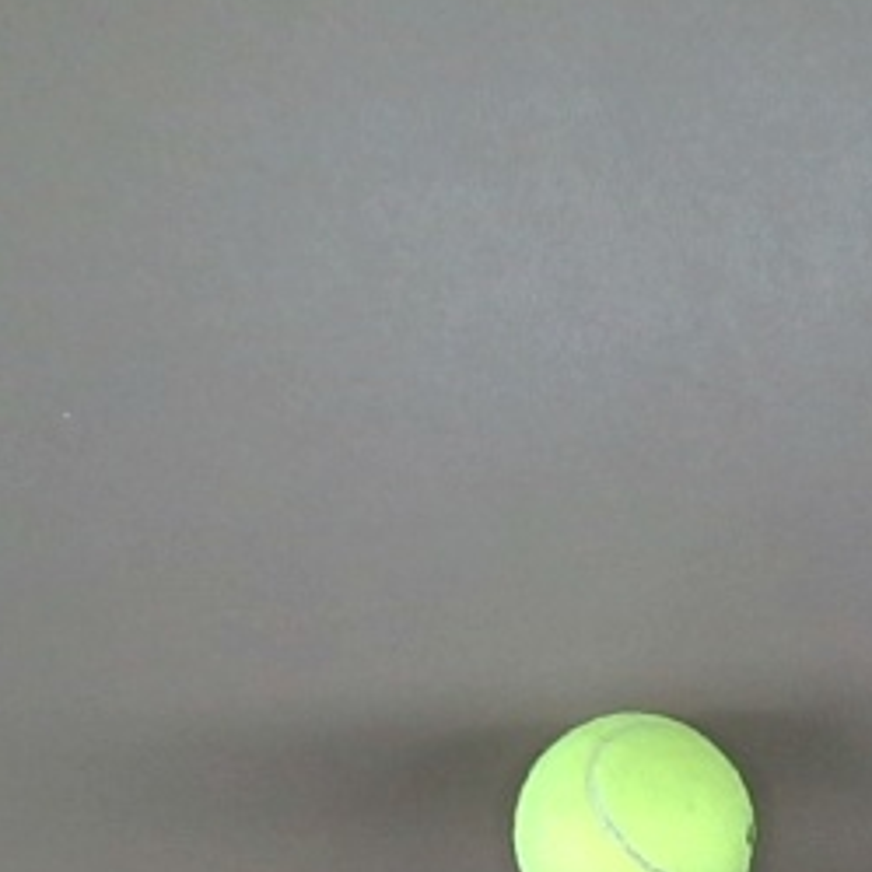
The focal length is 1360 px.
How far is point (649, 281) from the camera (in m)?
0.38
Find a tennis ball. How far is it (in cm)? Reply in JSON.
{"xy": [639, 828], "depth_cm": 34.8}
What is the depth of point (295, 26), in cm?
37.2
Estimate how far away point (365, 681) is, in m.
0.40
